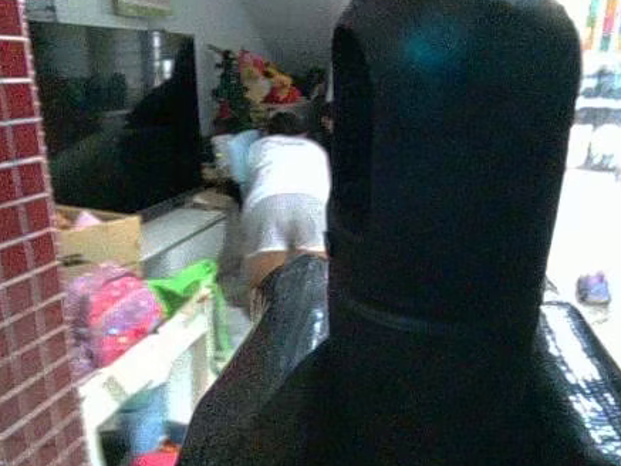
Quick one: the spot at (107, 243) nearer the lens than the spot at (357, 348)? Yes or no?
No.
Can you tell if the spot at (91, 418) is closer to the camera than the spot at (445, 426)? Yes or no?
No.
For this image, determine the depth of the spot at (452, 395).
5.9 centimetres.
